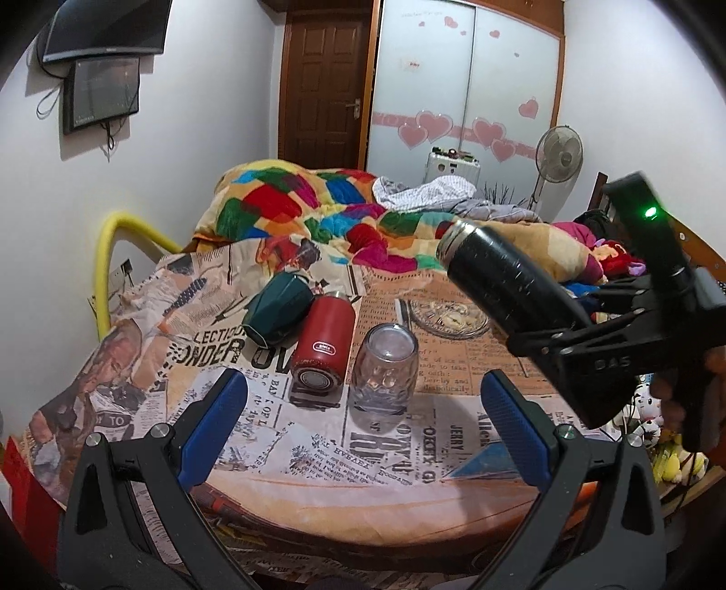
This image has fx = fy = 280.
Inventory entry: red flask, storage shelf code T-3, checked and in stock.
Prompt: Could you figure out which of pixel (x=507, y=175) and pixel (x=304, y=463) is farther away?
Response: pixel (x=507, y=175)

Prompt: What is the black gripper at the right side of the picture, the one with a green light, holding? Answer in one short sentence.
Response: It is holding a black bottle.

Prompt: Give the depth of the bed located at (x=454, y=363) relative to the camera. (Unit: centimetres)
Response: 34.2

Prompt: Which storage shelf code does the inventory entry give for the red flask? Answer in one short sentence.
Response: The storage shelf code is T-3.

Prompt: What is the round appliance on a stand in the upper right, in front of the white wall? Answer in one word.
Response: Fan

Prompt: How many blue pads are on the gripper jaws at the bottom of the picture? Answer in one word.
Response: Two

Prompt: what is distance of pixel (x=400, y=432) to the camera
(Unit: centimetres)
Response: 26.7

